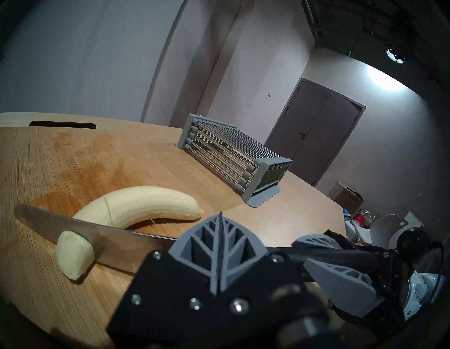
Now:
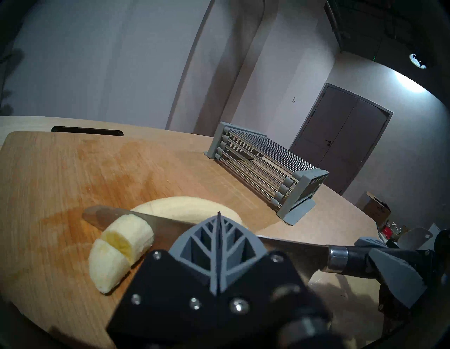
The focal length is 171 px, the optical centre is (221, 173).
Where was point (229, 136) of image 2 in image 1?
[198, 127]
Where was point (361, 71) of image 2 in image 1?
[335, 67]
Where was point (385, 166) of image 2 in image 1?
[357, 157]
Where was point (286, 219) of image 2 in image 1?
[250, 202]
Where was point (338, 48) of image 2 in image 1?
[314, 43]
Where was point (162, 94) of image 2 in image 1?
[136, 87]
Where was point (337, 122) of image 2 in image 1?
[310, 116]
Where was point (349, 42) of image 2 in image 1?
[325, 37]
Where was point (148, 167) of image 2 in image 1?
[118, 156]
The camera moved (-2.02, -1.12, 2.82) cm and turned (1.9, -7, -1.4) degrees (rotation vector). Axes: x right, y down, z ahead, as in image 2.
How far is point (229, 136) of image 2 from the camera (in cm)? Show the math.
In image 1: (198, 127)
Lens distortion: small
Without the rotation = (198, 127) rotated by (-1.9, 7, 1.4) degrees = (220, 133)
Shift in x = 220 - 229 = -9 px, too small to triangulate
Depth ≈ 38.2 cm
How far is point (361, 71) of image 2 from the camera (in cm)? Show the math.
In image 1: (335, 67)
Lens distortion: too large to triangulate
Depth ≈ 308.2 cm
